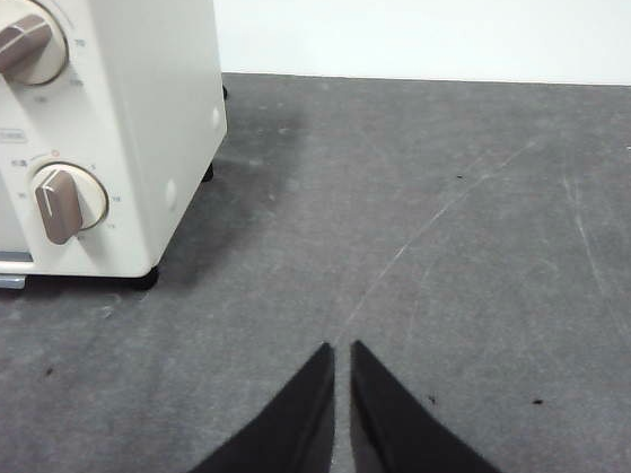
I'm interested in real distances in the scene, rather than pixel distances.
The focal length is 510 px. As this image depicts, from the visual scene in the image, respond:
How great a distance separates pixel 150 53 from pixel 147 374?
0.542 feet

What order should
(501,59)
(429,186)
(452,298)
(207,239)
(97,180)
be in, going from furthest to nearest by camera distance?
(501,59)
(429,186)
(207,239)
(452,298)
(97,180)

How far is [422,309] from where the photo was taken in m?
0.305

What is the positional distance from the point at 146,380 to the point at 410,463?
217 mm

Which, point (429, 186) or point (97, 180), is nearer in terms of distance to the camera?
point (97, 180)

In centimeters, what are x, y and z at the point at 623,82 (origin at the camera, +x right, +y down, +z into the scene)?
(40.3, -20.1, 65.1)

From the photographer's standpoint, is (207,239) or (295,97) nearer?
(207,239)

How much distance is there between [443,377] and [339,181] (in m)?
0.220

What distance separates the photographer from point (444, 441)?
0.250 feet

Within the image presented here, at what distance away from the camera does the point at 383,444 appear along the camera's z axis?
0.252 feet

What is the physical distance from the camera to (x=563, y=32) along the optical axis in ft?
2.051

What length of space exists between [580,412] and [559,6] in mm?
543

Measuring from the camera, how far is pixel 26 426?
0.787 ft

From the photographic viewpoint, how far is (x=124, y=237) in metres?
0.271

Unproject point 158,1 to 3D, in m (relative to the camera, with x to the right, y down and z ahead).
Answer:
(-0.083, -0.125, 0.277)

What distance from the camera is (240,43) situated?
66.9cm

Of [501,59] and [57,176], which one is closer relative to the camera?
[57,176]

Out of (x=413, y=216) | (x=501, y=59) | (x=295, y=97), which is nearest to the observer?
(x=413, y=216)

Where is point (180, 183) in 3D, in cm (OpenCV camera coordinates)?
(-8.4, -3.3, 31.9)

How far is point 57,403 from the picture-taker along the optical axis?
0.820 ft

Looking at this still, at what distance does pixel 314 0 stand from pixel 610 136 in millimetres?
380

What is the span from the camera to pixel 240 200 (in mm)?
410

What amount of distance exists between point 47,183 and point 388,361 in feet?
0.617
